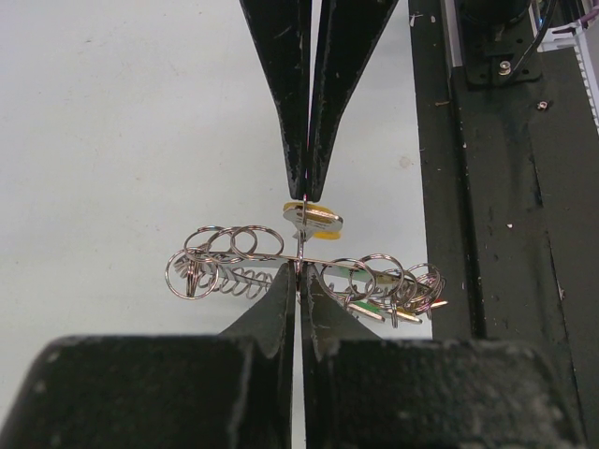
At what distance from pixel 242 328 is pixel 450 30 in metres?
0.449

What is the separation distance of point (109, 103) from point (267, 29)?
48.0 centimetres

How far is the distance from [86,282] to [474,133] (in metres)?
0.447

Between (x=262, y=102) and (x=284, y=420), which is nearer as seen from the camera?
(x=284, y=420)

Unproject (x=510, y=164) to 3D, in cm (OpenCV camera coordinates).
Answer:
(19.9, -6.1, 34.8)

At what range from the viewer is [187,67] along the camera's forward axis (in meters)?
0.481

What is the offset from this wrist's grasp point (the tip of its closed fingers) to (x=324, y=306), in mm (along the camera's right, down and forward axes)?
(8, 3, -51)

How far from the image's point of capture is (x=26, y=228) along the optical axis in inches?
17.75

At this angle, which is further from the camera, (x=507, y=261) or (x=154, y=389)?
(x=507, y=261)

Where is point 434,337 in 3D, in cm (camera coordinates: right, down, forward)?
(11.6, 9.6, 32.0)

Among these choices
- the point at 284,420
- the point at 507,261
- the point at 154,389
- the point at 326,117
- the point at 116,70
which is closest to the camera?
the point at 154,389

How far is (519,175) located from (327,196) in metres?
0.184

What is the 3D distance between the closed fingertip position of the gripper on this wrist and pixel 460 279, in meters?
0.235

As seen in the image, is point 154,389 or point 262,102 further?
point 262,102

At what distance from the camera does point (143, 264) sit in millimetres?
400

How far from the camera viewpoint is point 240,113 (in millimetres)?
437

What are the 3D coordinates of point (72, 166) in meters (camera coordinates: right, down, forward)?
(-0.297, -0.079, 0.467)

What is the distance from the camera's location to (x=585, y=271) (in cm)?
30.3

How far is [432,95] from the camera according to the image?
0.398 m

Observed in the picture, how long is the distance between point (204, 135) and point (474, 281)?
0.334 metres

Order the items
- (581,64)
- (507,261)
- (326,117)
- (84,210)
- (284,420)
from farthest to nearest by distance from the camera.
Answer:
1. (84,210)
2. (581,64)
3. (507,261)
4. (326,117)
5. (284,420)

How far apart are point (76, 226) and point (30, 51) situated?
1.103 ft

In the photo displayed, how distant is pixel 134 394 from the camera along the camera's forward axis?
0.032 metres

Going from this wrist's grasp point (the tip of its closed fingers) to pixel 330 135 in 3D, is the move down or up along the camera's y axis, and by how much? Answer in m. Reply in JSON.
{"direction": "up", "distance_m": 0.049}

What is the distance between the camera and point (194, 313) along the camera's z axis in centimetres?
36.8

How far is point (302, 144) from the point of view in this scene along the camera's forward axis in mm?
126

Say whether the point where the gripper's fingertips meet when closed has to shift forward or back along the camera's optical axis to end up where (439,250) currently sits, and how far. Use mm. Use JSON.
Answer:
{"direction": "forward", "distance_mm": 194}
